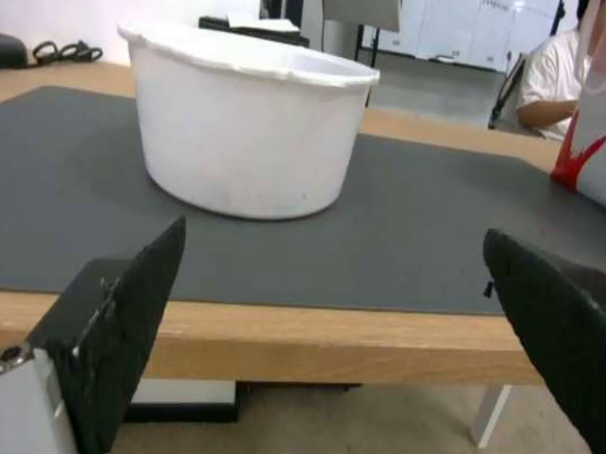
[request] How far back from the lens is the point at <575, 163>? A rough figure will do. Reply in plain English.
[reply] Measured from the camera, the point at <575, 163> is 52 centimeters away.
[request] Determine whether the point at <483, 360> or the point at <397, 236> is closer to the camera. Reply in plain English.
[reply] Of the point at <483, 360> and the point at <397, 236>, the camera is closer to the point at <483, 360>.
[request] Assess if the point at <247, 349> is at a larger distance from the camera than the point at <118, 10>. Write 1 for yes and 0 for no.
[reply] 0
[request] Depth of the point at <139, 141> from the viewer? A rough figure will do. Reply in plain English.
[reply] The camera is separated from the point at <139, 141> by 40 centimeters.
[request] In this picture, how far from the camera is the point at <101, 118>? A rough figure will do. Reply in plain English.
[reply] The distance from the camera to the point at <101, 118> is 44 centimeters.
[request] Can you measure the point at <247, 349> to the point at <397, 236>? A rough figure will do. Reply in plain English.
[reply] The point at <247, 349> and the point at <397, 236> sit about 18 centimeters from each other.
